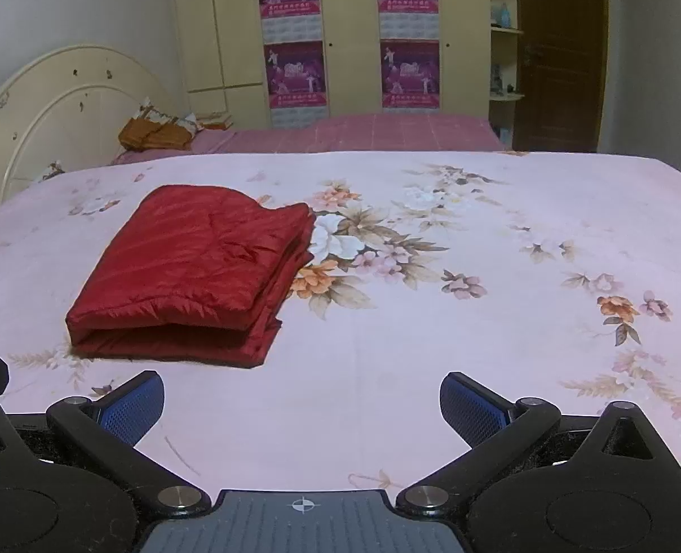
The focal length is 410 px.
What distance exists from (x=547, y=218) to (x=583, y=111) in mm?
2997

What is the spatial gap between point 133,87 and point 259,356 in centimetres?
209.7

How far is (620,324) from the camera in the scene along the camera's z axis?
1.433ft

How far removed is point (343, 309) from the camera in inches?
18.86

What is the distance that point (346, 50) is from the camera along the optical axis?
2405 millimetres

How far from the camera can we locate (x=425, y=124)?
2.075m

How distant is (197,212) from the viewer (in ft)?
1.677

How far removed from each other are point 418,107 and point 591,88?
1.615 m

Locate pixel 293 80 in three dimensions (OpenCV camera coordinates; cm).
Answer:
(-29.0, -131.0, 253.8)

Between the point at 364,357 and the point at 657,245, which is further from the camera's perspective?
the point at 657,245

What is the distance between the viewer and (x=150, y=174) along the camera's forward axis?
0.859 meters

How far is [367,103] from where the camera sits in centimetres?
261.3

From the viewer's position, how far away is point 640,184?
2.567ft

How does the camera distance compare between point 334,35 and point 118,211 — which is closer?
point 118,211

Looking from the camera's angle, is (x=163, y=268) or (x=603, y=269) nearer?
(x=163, y=268)

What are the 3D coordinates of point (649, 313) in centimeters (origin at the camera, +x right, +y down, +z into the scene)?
(42.4, 5.3, 44.6)

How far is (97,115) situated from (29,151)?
50.8cm
